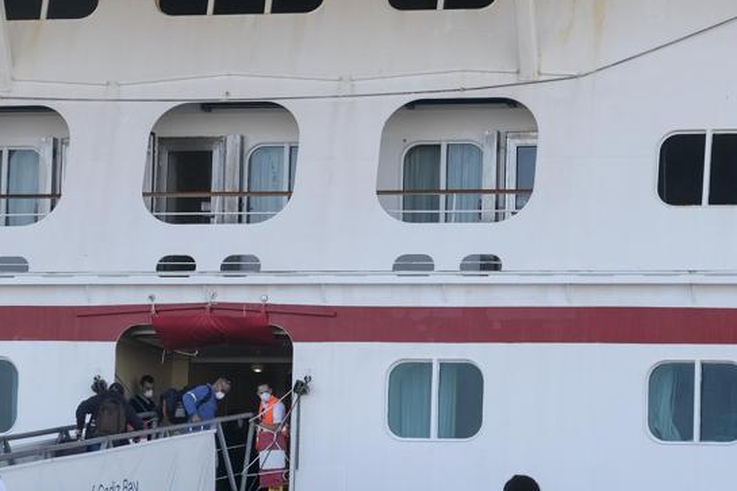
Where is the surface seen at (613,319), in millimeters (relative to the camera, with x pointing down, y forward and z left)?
(595, 18760, -1957)

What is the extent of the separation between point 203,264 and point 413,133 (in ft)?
7.22

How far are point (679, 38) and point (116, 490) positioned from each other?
234 inches

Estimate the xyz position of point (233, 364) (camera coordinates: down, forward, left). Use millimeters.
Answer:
(1205, 23670, 1370)

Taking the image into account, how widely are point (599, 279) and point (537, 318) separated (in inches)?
24.3

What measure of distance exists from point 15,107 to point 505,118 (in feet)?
14.4

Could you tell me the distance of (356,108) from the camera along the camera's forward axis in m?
20.0

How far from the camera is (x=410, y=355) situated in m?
19.2

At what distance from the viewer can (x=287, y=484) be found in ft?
63.4

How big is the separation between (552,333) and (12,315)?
4659 mm

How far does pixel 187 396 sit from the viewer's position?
2005 cm

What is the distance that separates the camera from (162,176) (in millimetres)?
21081

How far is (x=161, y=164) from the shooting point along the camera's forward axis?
69.0 feet

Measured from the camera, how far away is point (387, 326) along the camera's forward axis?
19268mm

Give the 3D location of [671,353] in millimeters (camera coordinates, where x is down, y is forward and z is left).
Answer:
(858, 18610, -2402)

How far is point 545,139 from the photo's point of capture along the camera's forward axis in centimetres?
1951

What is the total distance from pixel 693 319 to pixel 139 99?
5.29 m

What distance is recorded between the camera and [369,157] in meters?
19.8
